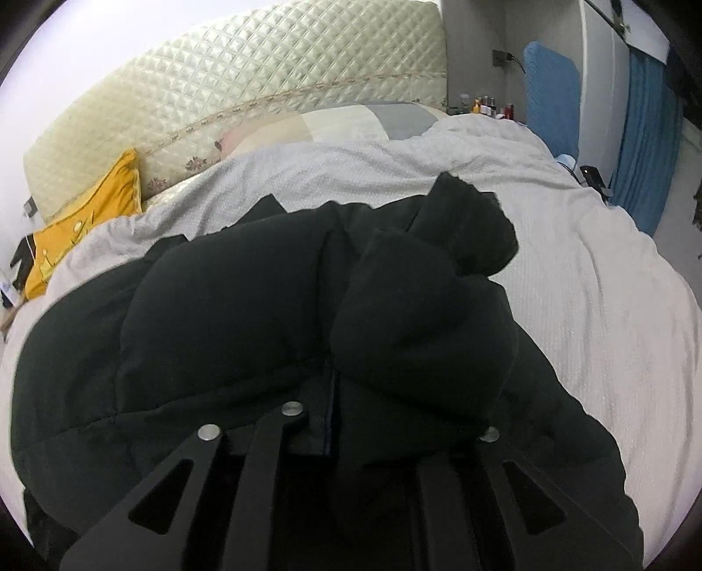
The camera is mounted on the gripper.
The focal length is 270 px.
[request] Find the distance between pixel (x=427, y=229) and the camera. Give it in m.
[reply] Roughly 0.085 m.
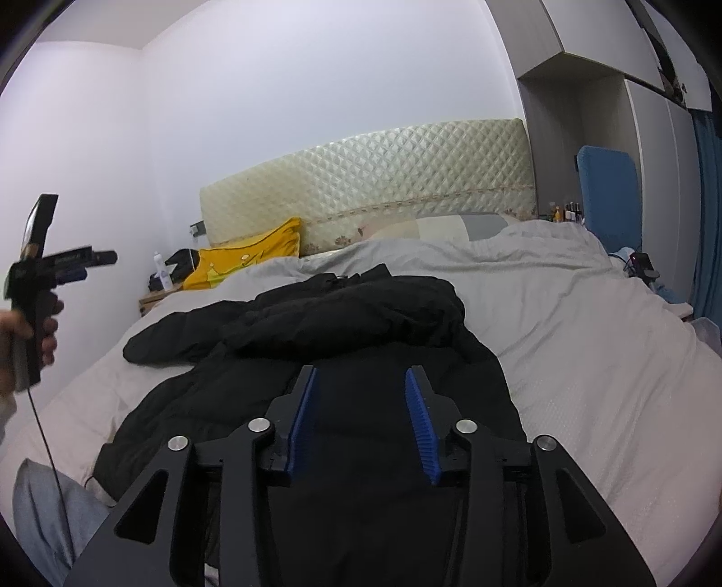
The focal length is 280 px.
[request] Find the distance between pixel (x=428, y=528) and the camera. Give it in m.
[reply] Roughly 0.145 m.
